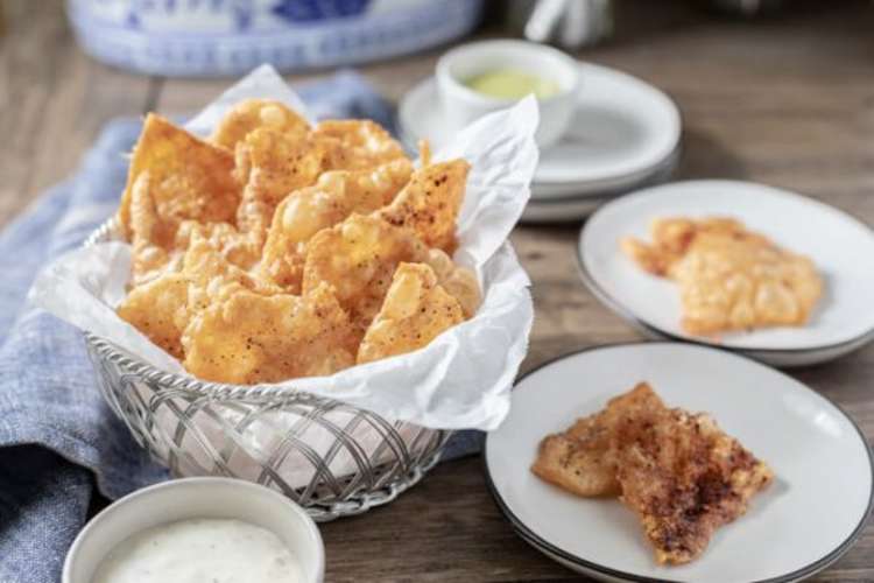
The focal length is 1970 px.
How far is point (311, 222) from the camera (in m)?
0.870
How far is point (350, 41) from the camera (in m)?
1.398
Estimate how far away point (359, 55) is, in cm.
140.3
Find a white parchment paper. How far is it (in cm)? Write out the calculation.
Location: (394, 381)
Endpoints: (30, 294), (527, 283)
Apparent size = √((527 − 30)² + (294 − 283)²) = 497 px
Actual size ≈ 21.2 cm
Distance from the camera = focal length × actual size / apparent size = 1970 × 21.2 / 497 = 84.0 cm
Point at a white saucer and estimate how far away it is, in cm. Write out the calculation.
Location: (593, 138)
Endpoints: (397, 119), (679, 133)
Apparent size = √((679 − 397)² + (133 − 119)²) = 282 px
Actual size ≈ 17.7 cm
Distance from the camera = focal length × actual size / apparent size = 1970 × 17.7 / 282 = 123.6 cm
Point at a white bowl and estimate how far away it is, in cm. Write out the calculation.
Location: (507, 58)
Endpoints: (437, 75), (576, 90)
Apparent size = √((576 − 437)² + (90 − 75)²) = 140 px
Actual size ≈ 8.6 cm
Distance from the camera = focal length × actual size / apparent size = 1970 × 8.6 / 140 = 121.0 cm
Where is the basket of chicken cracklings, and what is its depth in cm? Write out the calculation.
Location: (307, 295)
Endpoints: (37, 302), (523, 274)
Apparent size = √((523 − 37)² + (302 − 274)²) = 487 px
Actual size ≈ 21.1 cm
Distance from the camera = focal length × actual size / apparent size = 1970 × 21.1 / 487 = 85.4 cm
